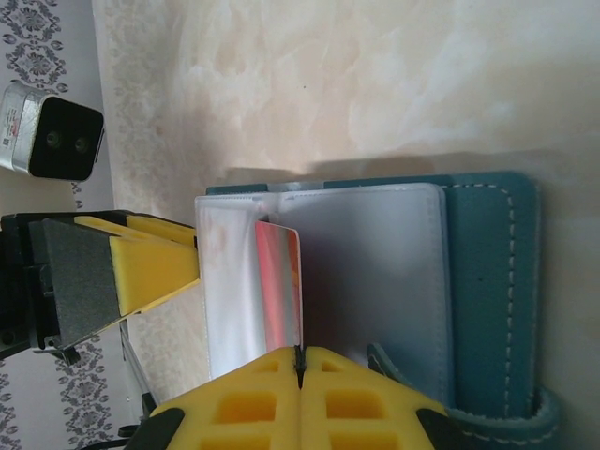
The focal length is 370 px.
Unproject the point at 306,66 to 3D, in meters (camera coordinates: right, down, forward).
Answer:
(0.002, -0.054, 0.121)

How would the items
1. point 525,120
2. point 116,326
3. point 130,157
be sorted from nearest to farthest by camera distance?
point 525,120 < point 130,157 < point 116,326

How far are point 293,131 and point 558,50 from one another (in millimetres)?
83

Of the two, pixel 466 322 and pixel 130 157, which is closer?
pixel 466 322

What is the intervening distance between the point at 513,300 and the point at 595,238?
0.057 ft

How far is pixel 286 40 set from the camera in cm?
12.9

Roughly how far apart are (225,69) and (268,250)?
0.10 m

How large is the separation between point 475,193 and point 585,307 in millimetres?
27

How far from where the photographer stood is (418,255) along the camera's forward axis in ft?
0.27

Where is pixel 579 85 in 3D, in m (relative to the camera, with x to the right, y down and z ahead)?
(0.047, -0.024, 0.061)

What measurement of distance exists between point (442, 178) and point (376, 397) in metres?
0.05

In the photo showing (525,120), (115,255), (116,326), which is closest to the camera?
(525,120)

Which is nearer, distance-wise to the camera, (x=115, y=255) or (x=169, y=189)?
(x=115, y=255)

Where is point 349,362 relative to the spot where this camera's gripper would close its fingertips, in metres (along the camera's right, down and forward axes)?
(0.010, -0.006, -0.012)

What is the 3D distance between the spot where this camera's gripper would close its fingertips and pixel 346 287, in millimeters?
24

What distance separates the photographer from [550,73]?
0.06 meters

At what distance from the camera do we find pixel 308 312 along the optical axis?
0.12 metres

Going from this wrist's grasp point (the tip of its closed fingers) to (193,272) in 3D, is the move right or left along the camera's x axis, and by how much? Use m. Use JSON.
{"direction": "left", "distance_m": 0.052}

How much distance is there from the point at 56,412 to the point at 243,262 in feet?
2.28

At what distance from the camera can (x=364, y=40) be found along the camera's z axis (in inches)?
3.90

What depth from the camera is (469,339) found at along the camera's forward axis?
0.08 m

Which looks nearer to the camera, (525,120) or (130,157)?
(525,120)

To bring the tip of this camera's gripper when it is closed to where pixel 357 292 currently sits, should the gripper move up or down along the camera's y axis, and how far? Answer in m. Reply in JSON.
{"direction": "up", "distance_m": 0.019}

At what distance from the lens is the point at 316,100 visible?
0.390 feet

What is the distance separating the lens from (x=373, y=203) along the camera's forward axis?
3.55 inches

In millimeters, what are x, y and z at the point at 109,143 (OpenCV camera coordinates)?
(-259, -115, 496)

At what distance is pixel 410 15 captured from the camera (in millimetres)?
86
